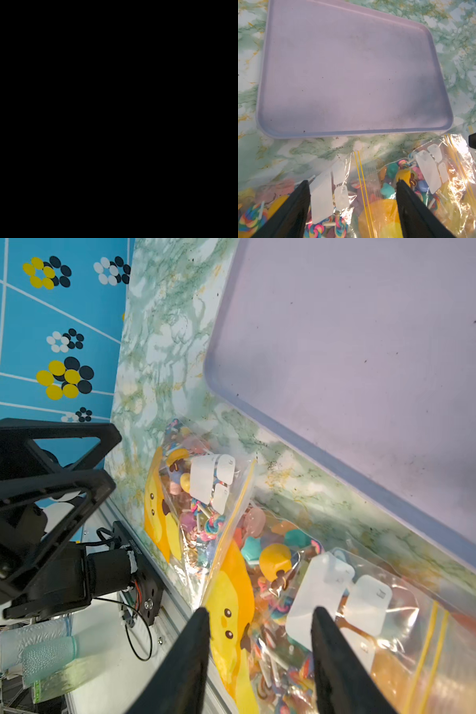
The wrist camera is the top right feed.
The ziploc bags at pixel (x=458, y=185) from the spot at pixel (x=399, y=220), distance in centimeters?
21.7 cm

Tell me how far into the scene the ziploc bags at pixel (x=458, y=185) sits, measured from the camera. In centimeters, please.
23.7 cm

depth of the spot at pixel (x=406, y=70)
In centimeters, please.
31.3 cm

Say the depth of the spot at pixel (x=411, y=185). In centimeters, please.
21.4 cm

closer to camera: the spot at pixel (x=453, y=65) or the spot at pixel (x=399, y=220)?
the spot at pixel (x=399, y=220)

